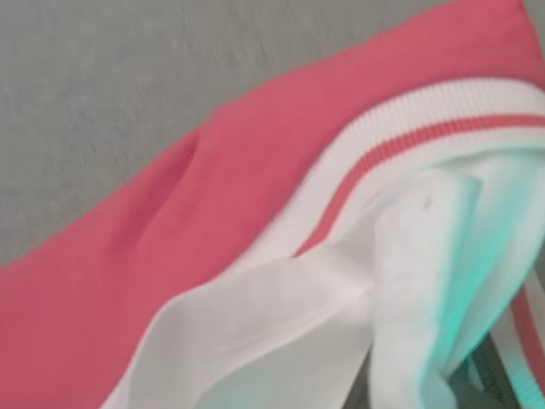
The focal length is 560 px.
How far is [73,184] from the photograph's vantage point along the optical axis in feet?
0.781

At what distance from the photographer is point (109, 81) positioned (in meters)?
0.255

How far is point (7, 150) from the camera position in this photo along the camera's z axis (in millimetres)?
257

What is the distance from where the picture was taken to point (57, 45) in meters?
0.276

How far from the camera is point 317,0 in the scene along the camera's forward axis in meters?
0.239

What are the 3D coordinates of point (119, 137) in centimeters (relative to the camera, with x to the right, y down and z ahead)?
(-5.6, -2.4, 24.0)

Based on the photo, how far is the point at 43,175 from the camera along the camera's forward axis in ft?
0.803

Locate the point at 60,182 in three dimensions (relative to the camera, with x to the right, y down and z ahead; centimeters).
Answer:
(-7.7, -0.7, 24.0)

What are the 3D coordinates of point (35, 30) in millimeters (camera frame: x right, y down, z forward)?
(-99, -74, 286)

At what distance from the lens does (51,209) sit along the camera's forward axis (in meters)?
0.236

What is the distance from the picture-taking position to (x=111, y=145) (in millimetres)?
240

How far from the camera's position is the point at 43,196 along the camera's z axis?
0.788 feet
